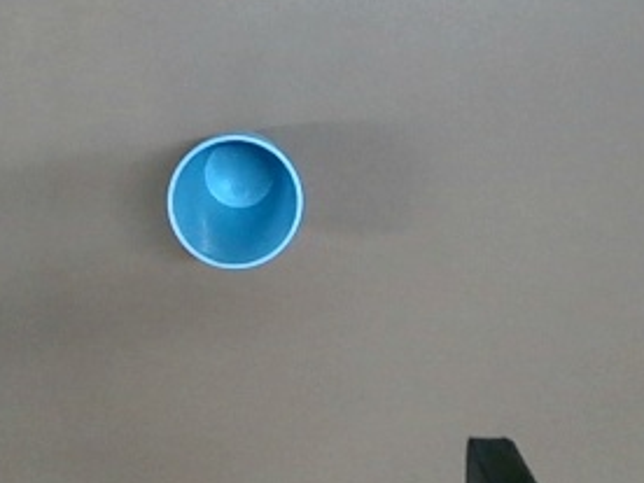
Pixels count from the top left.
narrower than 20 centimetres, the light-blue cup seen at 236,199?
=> yes
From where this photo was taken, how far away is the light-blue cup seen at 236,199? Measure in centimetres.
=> 61.8 centimetres
